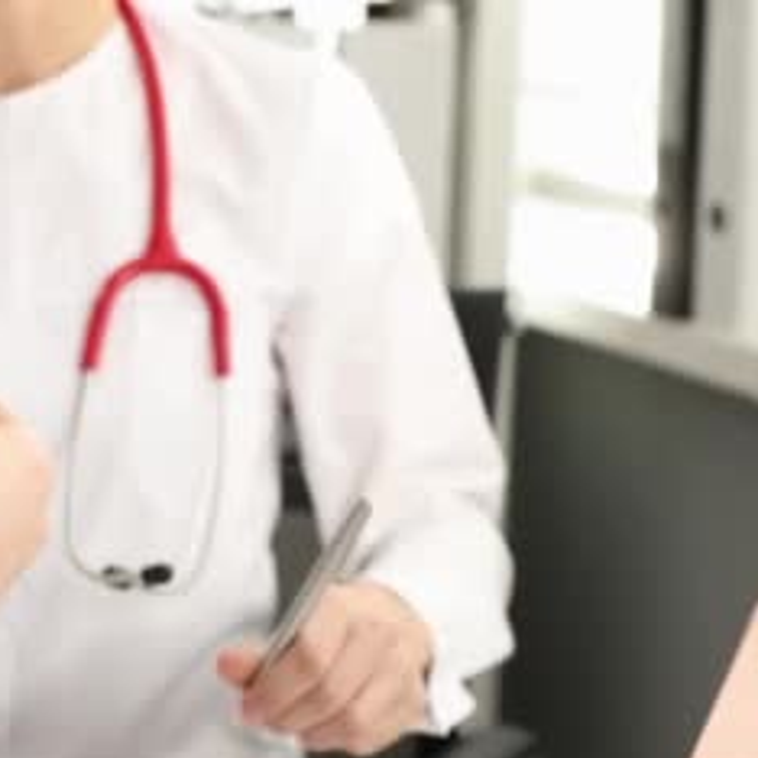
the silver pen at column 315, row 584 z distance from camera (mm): 1698
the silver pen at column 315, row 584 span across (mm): 10
